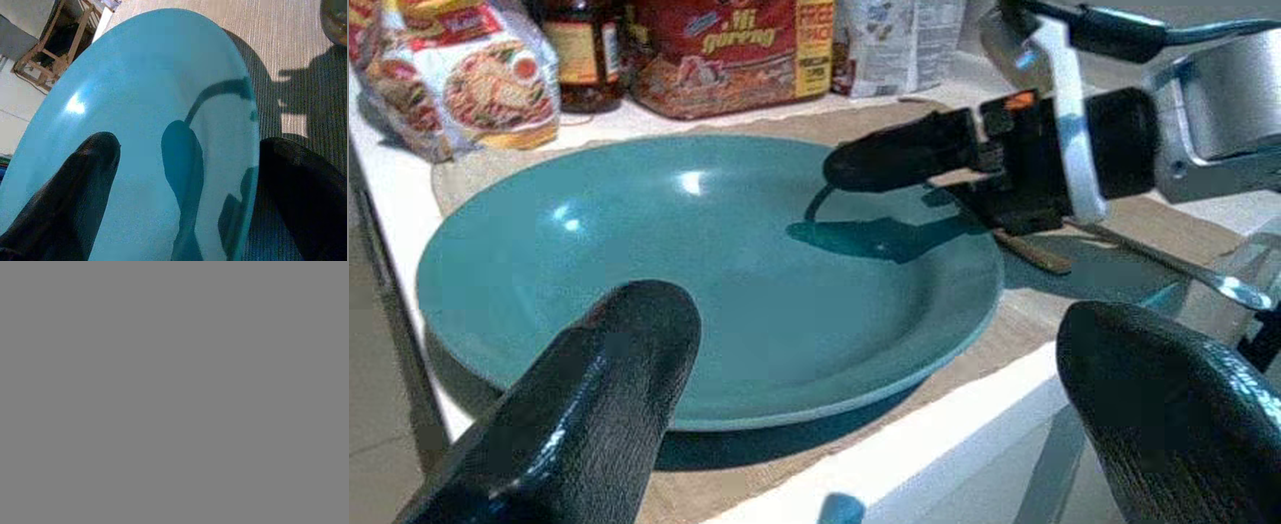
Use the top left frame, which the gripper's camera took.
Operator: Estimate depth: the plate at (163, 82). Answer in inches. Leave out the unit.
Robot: 5.8
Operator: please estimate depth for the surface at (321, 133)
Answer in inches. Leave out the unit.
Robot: 3.7
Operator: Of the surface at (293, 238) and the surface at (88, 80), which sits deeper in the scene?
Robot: surface at (88, 80)
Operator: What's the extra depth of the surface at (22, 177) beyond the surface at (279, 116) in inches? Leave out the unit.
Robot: 3.9
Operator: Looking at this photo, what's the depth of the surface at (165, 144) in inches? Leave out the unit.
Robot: 5.1
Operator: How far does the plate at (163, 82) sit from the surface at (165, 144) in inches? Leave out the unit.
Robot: 1.7
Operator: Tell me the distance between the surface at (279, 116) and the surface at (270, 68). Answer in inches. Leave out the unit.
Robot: 1.1
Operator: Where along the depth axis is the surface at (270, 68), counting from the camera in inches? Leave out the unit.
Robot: 4.7
